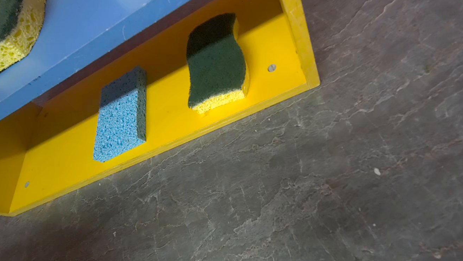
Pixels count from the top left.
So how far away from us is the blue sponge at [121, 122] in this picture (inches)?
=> Roughly 12.3 in.
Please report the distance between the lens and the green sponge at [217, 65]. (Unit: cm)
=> Roughly 26.0 cm from the viewpoint.
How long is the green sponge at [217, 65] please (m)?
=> Around 0.110 m, longest side.
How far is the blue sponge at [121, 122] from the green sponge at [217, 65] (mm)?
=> About 155 mm, straight-line.
